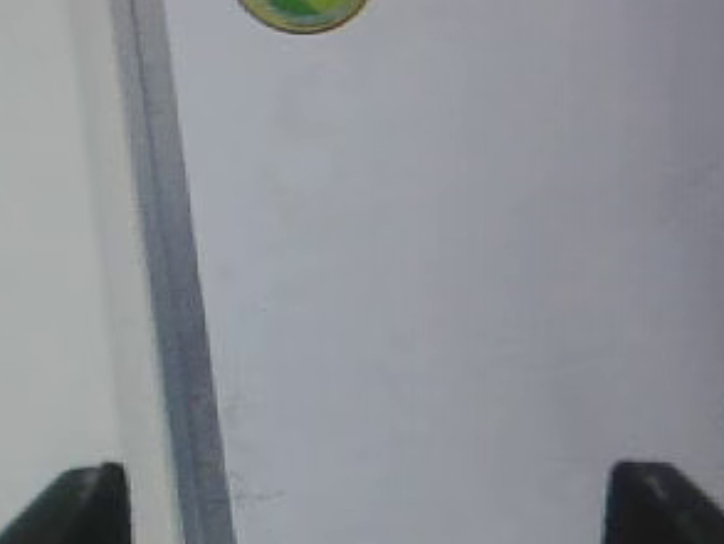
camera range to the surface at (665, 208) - 0.435 metres
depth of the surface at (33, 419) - 0.392 metres
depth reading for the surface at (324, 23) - 0.425 metres
